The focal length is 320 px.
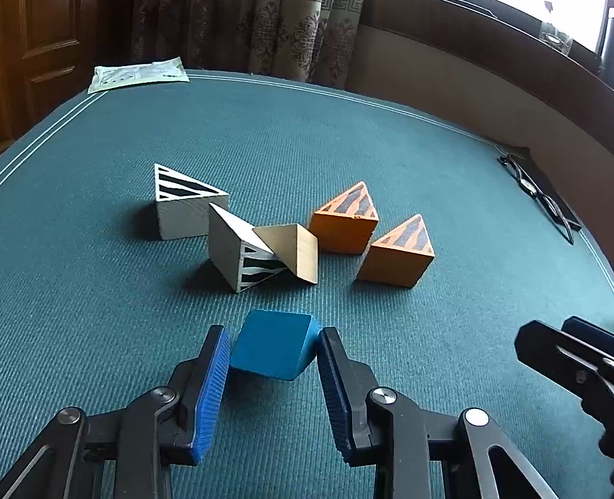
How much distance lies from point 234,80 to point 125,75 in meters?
0.163

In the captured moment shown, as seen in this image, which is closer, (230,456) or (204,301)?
(230,456)

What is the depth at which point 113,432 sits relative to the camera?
0.061 meters

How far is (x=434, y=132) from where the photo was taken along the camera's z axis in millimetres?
416

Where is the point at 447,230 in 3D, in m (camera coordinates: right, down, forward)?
(0.119, -0.015, 0.248)

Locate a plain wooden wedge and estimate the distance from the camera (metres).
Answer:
(293,250), 0.155 metres

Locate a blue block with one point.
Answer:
(274, 345)

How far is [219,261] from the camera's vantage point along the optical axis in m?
0.161

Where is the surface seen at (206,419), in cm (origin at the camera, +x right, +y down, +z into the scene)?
(-2.6, 4.6, 7.4)

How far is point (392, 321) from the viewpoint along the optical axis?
0.562 ft

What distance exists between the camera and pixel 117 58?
709mm

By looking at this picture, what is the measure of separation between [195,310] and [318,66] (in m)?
0.665

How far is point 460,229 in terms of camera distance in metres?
0.254

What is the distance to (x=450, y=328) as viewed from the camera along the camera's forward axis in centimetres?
17.7

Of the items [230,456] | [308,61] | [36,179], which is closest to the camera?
[230,456]

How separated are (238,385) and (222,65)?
76.0 centimetres

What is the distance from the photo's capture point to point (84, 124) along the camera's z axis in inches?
10.00

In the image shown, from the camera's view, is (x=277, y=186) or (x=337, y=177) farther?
(x=337, y=177)

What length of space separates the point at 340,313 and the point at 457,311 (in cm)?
8.3

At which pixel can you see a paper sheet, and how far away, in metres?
(138,75), 0.355 metres
